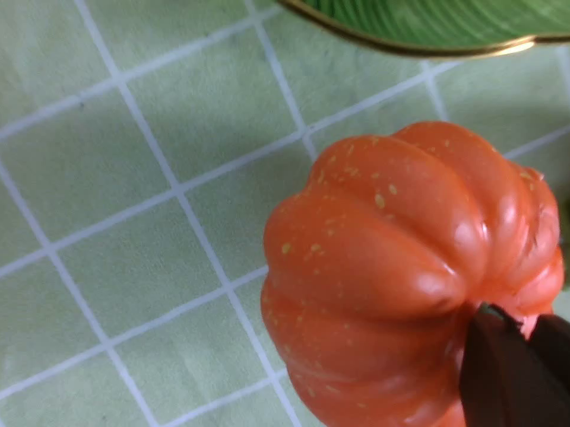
depth at point (382, 129) - 7.3 inches
Euclidean distance point (309, 274) to point (130, 39) - 4.2 inches
point (130, 39) to point (309, 274) depth separation - 2.6 inches
Distance (point (131, 309), point (222, 209)) - 1.8 inches
dist point (220, 164) to point (382, 129) - 2.3 inches
depth at point (380, 35) - 6.5 inches
point (131, 309) camera depth - 7.4 inches
